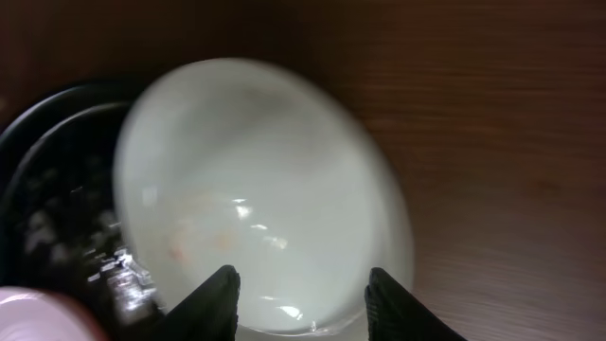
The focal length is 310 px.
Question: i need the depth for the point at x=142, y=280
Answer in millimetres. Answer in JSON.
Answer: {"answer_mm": 238}

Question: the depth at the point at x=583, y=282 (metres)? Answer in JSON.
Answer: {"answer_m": 0.16}

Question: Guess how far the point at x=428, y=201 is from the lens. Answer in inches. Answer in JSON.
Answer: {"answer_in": 7}

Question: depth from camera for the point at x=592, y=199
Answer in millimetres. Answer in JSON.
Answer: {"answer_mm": 154}

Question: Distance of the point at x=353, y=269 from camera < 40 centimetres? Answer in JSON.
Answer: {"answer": true}

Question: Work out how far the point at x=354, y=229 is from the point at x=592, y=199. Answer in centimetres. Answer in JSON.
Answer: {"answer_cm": 12}

